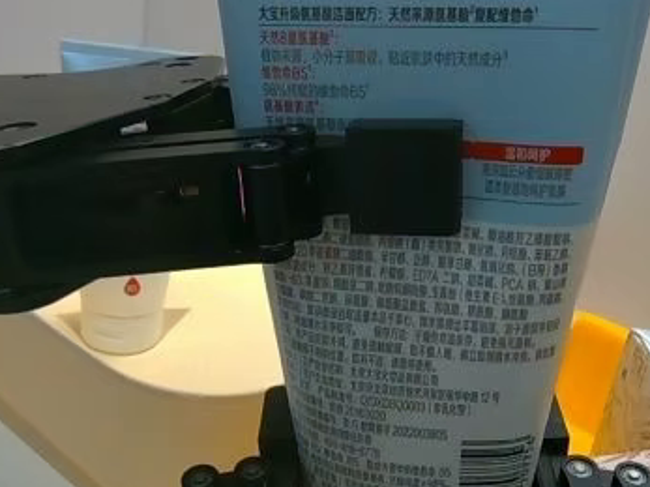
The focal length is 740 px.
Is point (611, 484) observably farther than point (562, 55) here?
Yes

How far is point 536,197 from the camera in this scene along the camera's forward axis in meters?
0.109

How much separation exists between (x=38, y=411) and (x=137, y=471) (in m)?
0.071

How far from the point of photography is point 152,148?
0.356ft

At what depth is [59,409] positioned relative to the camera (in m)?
0.335

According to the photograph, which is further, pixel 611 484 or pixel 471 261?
pixel 611 484

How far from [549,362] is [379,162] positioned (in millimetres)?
51

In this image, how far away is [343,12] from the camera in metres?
0.104

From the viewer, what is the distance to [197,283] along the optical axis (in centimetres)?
53.9

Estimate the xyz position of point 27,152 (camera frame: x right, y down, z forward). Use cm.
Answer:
(-4.2, -1.3, 10.8)

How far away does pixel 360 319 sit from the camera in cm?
12.8

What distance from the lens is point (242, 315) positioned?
506 millimetres

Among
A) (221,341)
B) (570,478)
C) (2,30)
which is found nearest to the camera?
(570,478)

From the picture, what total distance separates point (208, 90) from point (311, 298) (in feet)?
0.148

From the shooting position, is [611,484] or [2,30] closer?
[611,484]

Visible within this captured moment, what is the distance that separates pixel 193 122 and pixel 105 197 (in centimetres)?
3.5

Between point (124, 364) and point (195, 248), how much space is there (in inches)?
13.76

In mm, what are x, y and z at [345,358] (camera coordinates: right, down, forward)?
(4, 21, 133)

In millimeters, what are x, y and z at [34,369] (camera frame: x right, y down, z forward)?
(-132, 58, 340)

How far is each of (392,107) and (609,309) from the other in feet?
1.436

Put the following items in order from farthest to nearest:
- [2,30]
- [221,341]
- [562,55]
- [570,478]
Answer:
[2,30], [221,341], [570,478], [562,55]

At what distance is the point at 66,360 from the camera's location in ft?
1.033

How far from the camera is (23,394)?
0.357 meters
